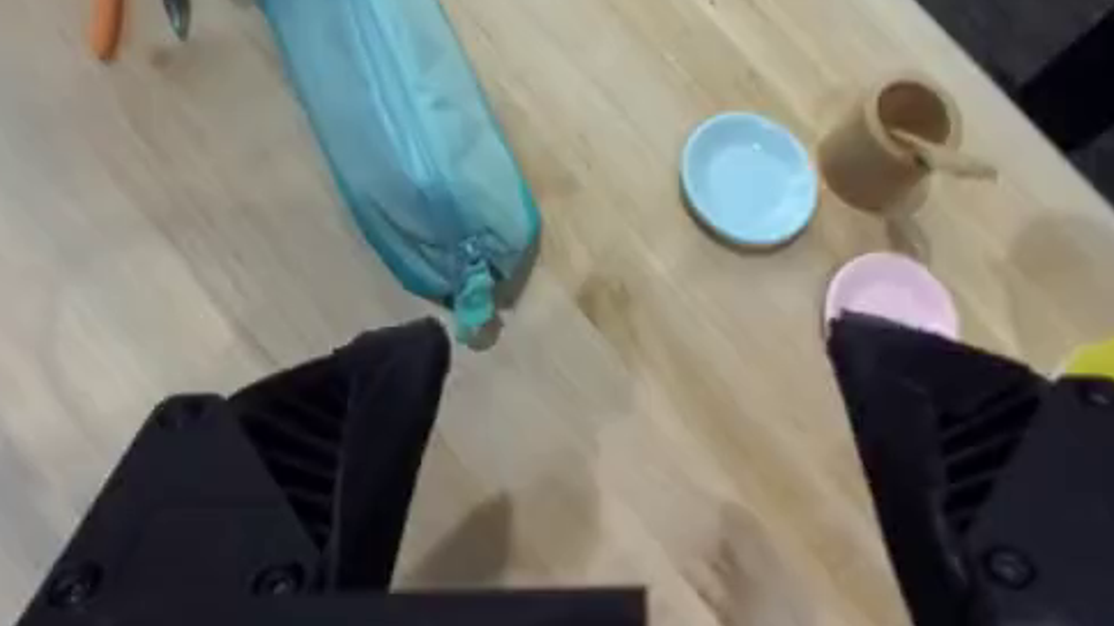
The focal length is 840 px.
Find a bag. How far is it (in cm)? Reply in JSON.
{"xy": [417, 150], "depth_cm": 34.2}
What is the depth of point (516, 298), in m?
0.426
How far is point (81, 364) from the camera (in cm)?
37.1
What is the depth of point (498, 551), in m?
0.385
